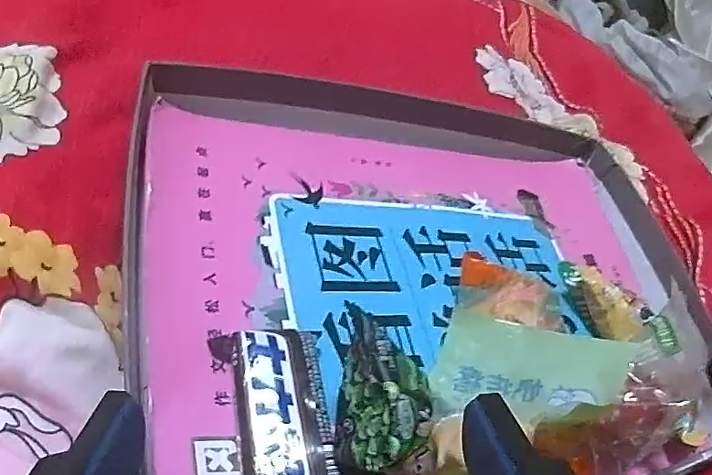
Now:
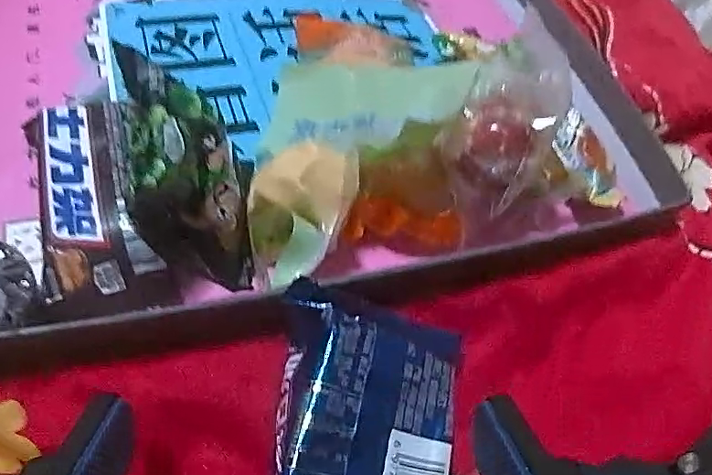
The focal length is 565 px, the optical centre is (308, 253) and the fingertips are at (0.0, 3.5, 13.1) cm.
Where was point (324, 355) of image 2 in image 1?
out of view
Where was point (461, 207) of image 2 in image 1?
[598, 463]
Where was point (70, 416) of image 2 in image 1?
out of view
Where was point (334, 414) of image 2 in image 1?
out of view
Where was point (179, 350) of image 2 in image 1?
out of view
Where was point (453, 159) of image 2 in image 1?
[599, 425]
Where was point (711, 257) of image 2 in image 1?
out of view
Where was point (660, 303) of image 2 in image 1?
out of view
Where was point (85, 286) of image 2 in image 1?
out of view
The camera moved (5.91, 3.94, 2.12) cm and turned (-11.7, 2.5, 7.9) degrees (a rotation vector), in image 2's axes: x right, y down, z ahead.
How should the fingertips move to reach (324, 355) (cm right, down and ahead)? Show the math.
Match in image 1: out of view, so can't triangulate
Depth ~ 13.8 cm
Right of the camera = (x - centre x) * depth / focal length = (324 - 308) * 13.8 / 565 = 0.4 cm
Down from the camera = (y - centre y) * depth / focal length = (355 - 253) * 13.8 / 565 = 2.5 cm
From the fingertips = (right, down, depth) - fingertips = (0.4, 2.5, 13.8) - (0.0, 3.5, 13.1) = (0.4, -1.0, 0.7) cm
If I closed now, would that point be between the fingertips? maybe
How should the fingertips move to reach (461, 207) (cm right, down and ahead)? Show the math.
Match in image 1: (598, 463)
Lens distortion: too large to triangulate
Depth ~ 17.4 cm
Right of the camera = (x - centre x) * depth / focal length = (461 - 308) * 17.4 / 565 = 4.7 cm
Down from the camera = (y - centre y) * depth / focal length = (207 - 253) * 17.4 / 565 = -1.4 cm
From the fingertips = (right, down, depth) - fingertips = (4.7, -1.4, 17.4) - (0.0, 3.5, 13.1) = (4.7, -4.9, 4.3) cm
If I closed now, would that point be between the fingertips? no
